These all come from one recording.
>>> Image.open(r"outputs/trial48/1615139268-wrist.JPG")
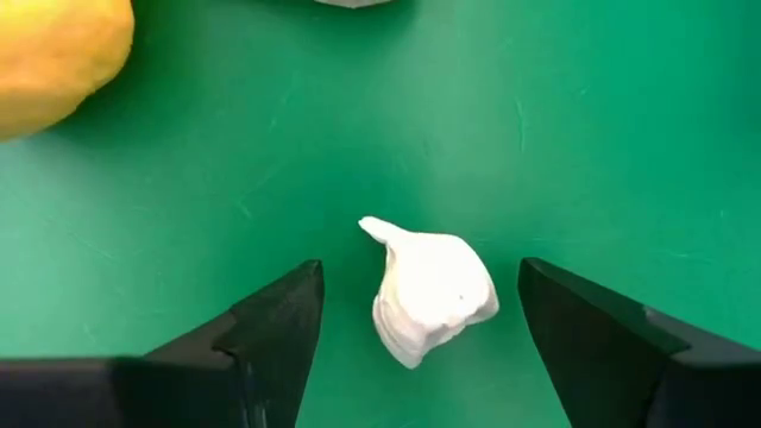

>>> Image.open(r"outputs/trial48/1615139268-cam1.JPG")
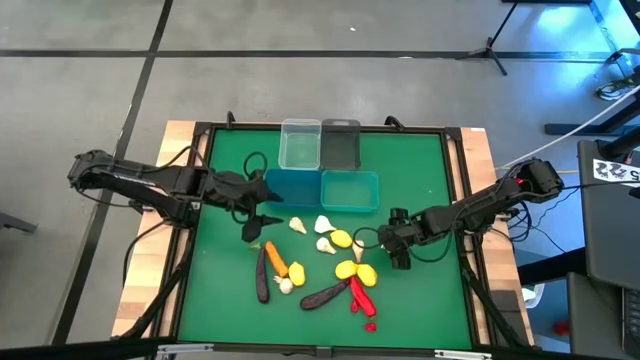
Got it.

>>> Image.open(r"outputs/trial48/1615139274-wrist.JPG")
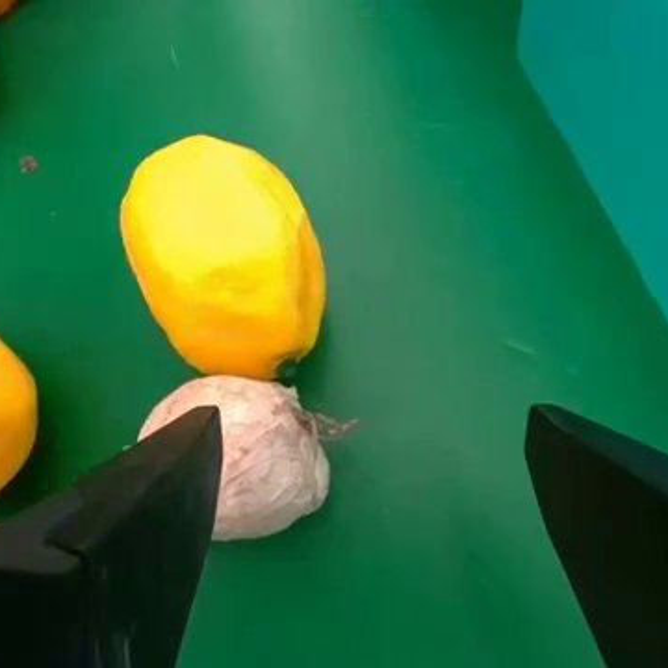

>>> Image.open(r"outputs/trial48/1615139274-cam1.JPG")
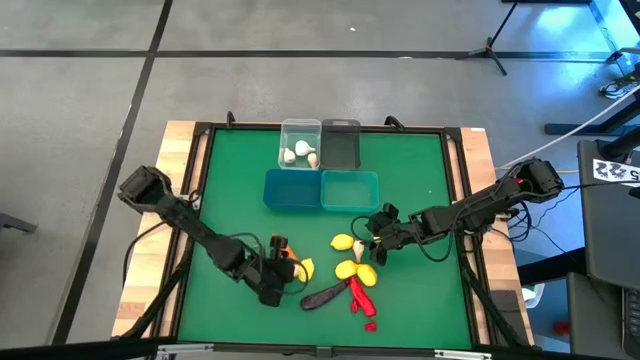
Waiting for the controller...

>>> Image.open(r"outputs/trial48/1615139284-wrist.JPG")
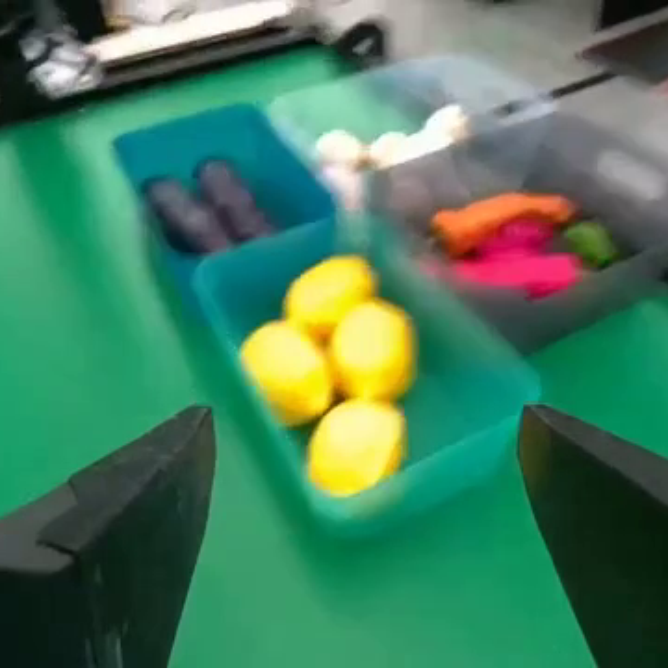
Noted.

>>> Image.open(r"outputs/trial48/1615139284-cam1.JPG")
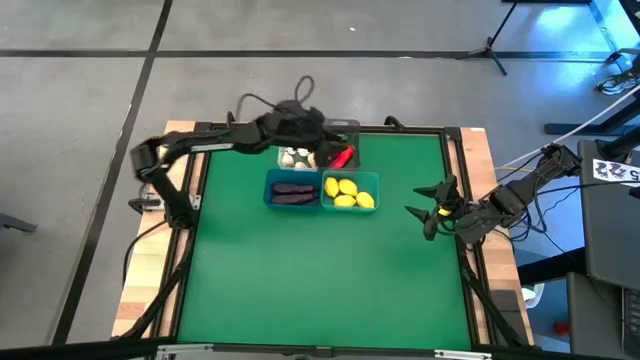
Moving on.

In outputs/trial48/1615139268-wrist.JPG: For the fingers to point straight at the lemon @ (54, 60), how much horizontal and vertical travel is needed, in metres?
The move is 0.088 meters left and 0.058 meters up.

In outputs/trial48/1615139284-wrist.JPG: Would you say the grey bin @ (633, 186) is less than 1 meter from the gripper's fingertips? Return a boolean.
True

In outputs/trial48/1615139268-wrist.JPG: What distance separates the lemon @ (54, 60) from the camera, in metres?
It's 0.091 meters away.

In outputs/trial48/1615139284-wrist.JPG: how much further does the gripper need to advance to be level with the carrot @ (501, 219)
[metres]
Around 0.370 meters forward.

